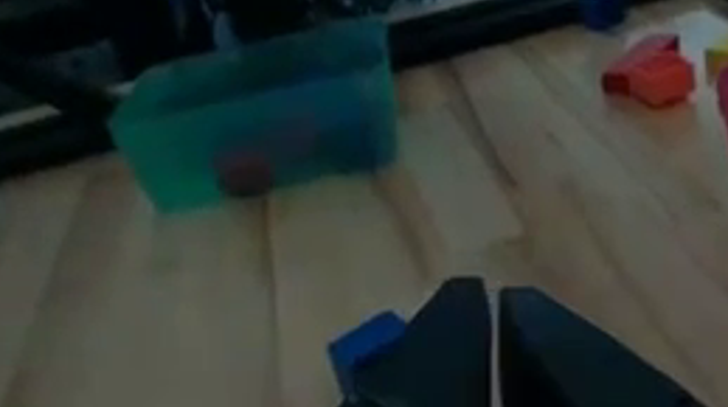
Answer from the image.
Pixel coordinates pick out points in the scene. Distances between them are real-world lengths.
the spot at pixel (487, 99) to the spot at pixel (577, 40) straight line:
12 centimeters
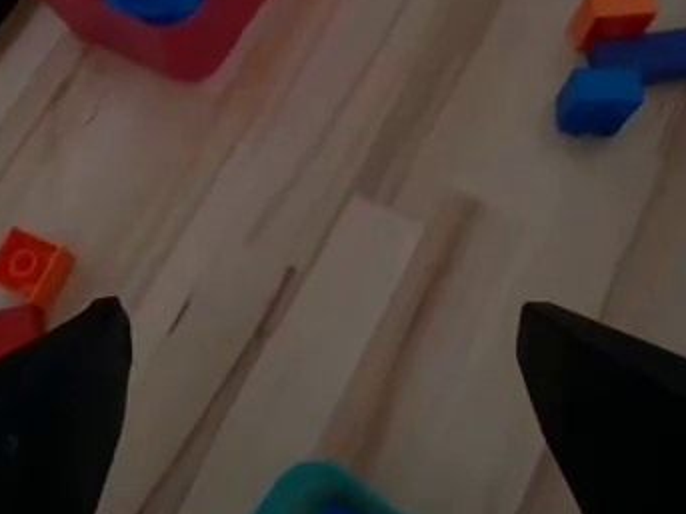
the spot at pixel (341, 463) to the spot at pixel (55, 141) straight line:
24 centimeters
